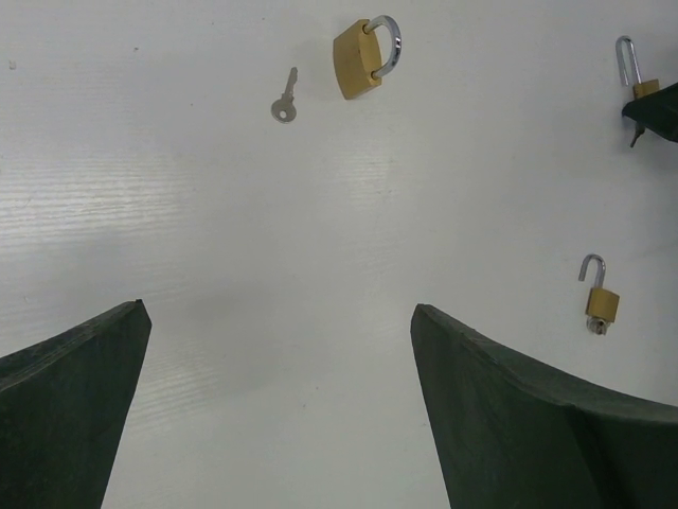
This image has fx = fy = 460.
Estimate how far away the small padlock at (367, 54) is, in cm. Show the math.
True size ≈ 4.6 cm
Endpoints: (353, 25), (381, 81)
Apparent size = √((381 - 353)² + (81 - 25)²) = 63 px
Depth = focal length × true size / apparent size = 460 × 4.6 / 63 = 33.6 cm
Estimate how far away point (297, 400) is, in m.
0.37
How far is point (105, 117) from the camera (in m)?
0.30
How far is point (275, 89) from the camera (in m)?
0.35
